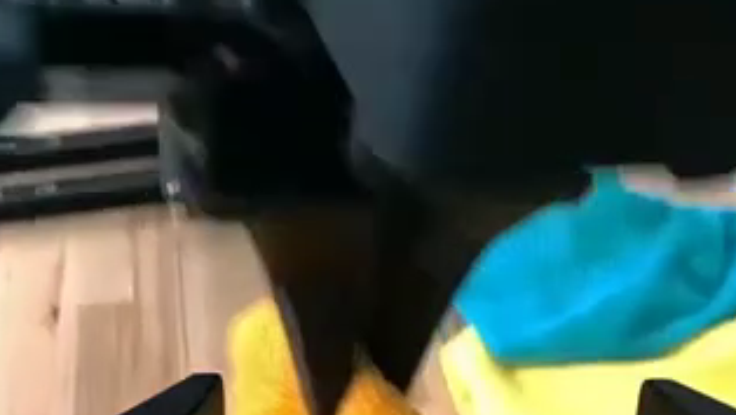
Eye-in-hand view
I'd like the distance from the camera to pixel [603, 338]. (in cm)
40.7cm.

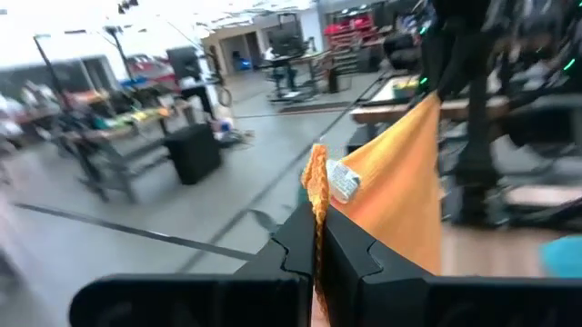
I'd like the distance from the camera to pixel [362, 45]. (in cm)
543.8cm.

